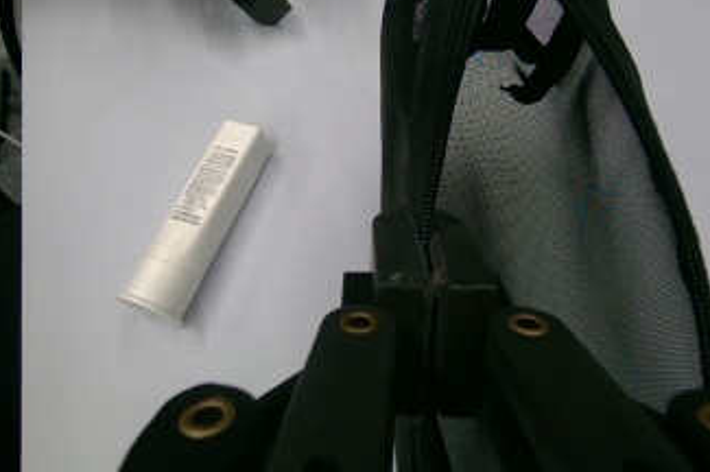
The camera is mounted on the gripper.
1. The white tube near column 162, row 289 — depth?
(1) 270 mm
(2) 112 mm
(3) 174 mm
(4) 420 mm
3
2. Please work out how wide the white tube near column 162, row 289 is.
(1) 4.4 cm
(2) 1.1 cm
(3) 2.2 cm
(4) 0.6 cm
3
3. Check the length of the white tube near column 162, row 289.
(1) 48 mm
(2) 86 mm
2
